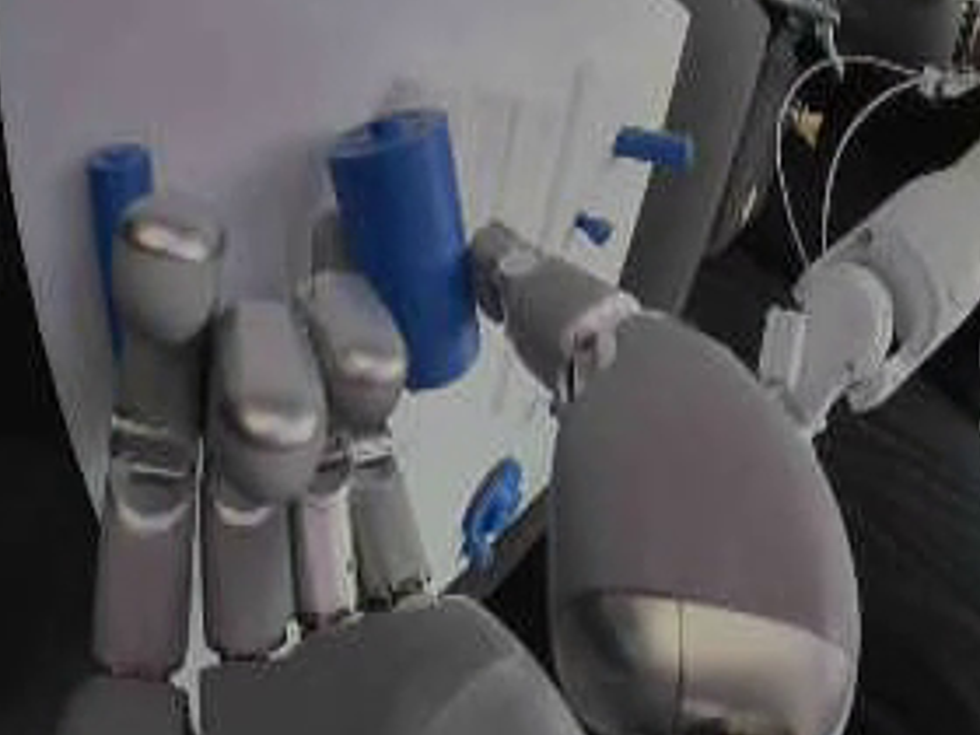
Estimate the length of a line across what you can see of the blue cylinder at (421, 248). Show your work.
True size ~ 2.9 cm
Edge pixels: (355, 260), (462, 242)
Size in the image = sqrt((462 - 355)**2 + (260 - 242)**2) = 109 px
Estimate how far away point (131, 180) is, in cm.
8.4
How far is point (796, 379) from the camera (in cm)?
32.2
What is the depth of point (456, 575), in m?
0.393
